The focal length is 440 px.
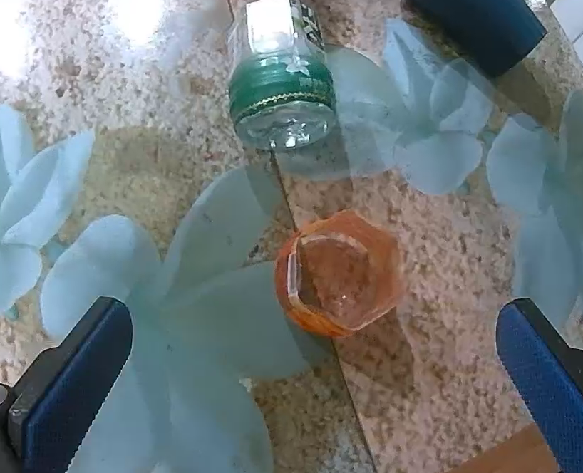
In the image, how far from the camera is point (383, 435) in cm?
25.6

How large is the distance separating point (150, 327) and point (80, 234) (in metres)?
0.074

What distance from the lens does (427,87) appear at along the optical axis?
0.313m

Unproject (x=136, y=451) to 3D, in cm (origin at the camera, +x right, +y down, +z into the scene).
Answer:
(-9.7, 13.6, 23.8)

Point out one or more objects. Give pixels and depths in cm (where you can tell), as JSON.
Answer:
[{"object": "orange marbled cup", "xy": [339, 274], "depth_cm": 27.5}, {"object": "navy cup", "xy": [473, 3], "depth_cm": 27.6}, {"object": "clear glass", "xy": [282, 75]}]

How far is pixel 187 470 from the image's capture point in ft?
0.785

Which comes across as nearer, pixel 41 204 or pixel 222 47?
pixel 41 204

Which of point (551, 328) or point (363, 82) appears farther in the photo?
point (363, 82)

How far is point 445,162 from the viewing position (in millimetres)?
301

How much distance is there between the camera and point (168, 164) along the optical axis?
0.907ft

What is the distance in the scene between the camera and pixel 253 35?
23.8 centimetres

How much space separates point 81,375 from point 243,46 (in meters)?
0.212

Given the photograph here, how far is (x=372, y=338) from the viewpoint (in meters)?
0.269

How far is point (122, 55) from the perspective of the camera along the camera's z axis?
28.8 cm

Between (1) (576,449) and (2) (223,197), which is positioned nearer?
(1) (576,449)

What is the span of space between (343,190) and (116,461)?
0.233m

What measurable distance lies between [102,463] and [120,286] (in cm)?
11.7

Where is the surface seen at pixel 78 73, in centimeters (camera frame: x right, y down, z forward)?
(-16.0, -11.5, 28.1)
